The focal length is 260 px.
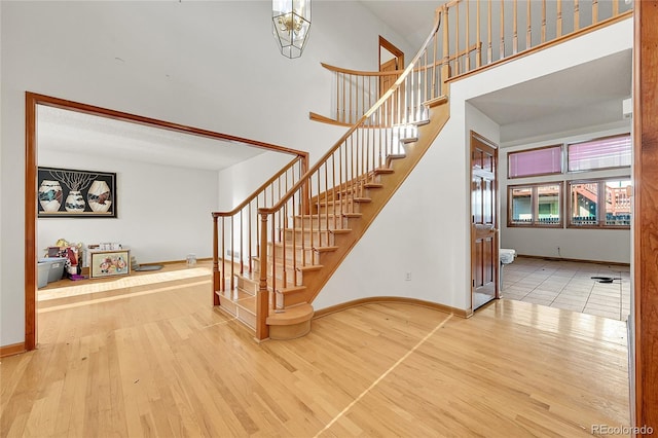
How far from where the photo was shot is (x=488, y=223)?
3461 millimetres

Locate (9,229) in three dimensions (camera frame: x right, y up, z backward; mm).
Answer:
(-2553, -86, -2111)

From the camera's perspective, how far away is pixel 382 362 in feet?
6.61

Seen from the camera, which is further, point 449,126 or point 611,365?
point 449,126

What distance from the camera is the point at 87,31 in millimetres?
2398

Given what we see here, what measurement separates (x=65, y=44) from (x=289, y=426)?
348 centimetres

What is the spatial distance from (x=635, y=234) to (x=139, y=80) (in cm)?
367

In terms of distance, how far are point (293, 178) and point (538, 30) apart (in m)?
5.85

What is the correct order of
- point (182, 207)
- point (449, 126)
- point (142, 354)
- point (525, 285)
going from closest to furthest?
1. point (142, 354)
2. point (449, 126)
3. point (525, 285)
4. point (182, 207)

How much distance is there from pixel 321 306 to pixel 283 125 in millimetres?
2500

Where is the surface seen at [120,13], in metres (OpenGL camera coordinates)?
(-2.00, 1.97, -2.54)

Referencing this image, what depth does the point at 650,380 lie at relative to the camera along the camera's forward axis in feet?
2.28

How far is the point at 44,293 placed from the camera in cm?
387

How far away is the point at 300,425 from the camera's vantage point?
1.40 m

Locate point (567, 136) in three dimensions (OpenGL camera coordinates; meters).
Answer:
(5.65, 1.97, -6.27)

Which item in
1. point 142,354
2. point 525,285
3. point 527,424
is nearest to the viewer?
point 527,424

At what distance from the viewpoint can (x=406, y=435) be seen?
133 cm

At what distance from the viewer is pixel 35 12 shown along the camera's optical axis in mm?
2186

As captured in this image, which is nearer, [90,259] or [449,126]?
[449,126]

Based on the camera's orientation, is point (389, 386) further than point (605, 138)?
No

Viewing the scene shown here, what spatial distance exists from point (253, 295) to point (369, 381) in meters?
1.76

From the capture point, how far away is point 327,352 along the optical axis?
2166 millimetres

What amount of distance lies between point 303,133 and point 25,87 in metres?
2.80
